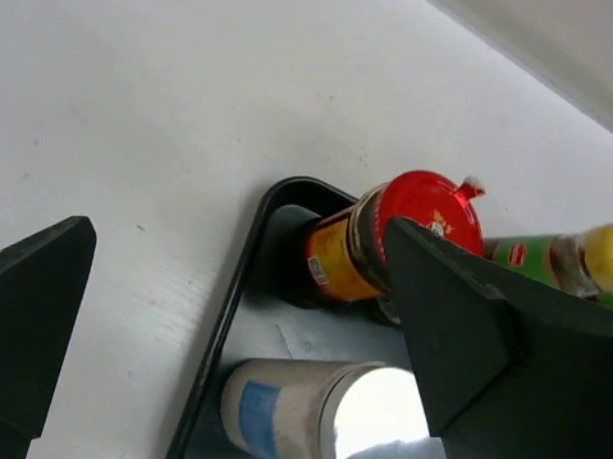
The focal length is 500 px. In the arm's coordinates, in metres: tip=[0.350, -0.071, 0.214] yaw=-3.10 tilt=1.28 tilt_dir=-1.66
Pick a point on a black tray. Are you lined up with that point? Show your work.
Black tray: at (257, 326)
Going straight down, the gripper lands at: (126, 305)
Offset right in the image ≈ 0.091 m
Offset up in the image ≈ -0.011 m
Image right, in the arm's axes = (cos(yaw), sin(yaw)) = (cos(-3.10), sin(-3.10)) = (-0.999, -0.042)
Image up, in the arm's axes = (-sin(yaw), cos(yaw)) = (0.042, -0.999)
Move = offset right × image right + offset up × image up = 0.091 × (-0.999, -0.042) + (-0.011) × (0.042, -0.999) = (-0.091, 0.007) m
Goal = tip + move = (0.350, -0.071) + (-0.091, 0.007) = (0.259, -0.064) m
Distance to move = √((-0.091)² + 0.007²) = 0.091 m
Lined up (within 0.02 m)? 0.091 ≥ 0.02, so no
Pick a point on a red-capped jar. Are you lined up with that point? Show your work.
Red-capped jar: at (343, 252)
Going straight down, the gripper lands at: (126, 305)
Offset right in the image ≈ 0.105 m
Offset up in the image ≈ 0.024 m
Image right, in the arm's axes = (cos(yaw), sin(yaw)) = (cos(-3.10), sin(-3.10)) = (-0.999, -0.042)
Image up, in the arm's axes = (-sin(yaw), cos(yaw)) = (0.042, -0.999)
Move = offset right × image right + offset up × image up = 0.105 × (-0.999, -0.042) + 0.024 × (0.042, -0.999) = (-0.104, -0.028) m
Goal = tip + move = (0.350, -0.071) + (-0.104, -0.028) = (0.246, -0.099) m
Distance to move = √((-0.104)² + (-0.028)²) = 0.108 m
Lined up (within 0.02 m)? 0.108 ≥ 0.02, so no
